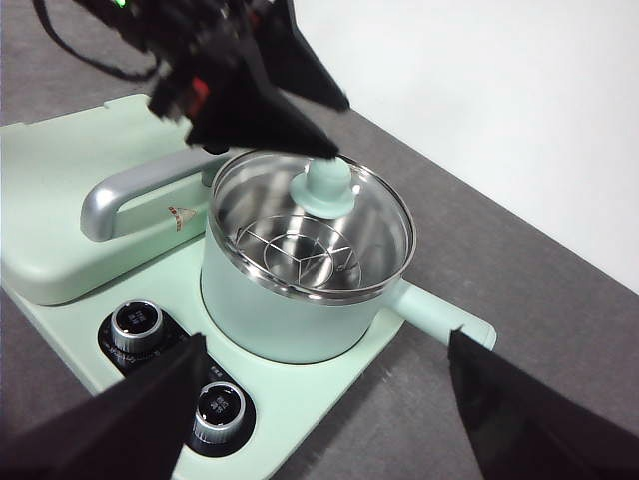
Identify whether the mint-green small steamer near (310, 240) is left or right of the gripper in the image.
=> left
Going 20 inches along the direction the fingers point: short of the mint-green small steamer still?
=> Nope.
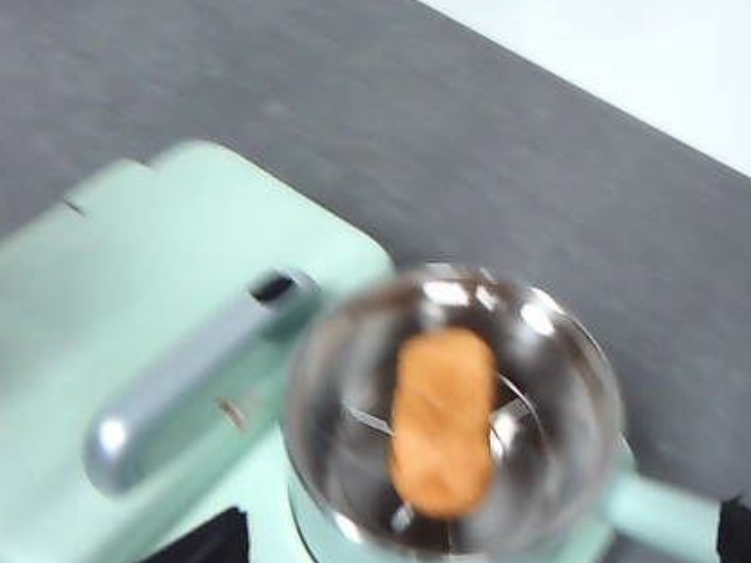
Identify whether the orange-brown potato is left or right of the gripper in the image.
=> left
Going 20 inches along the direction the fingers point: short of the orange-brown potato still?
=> Nope.
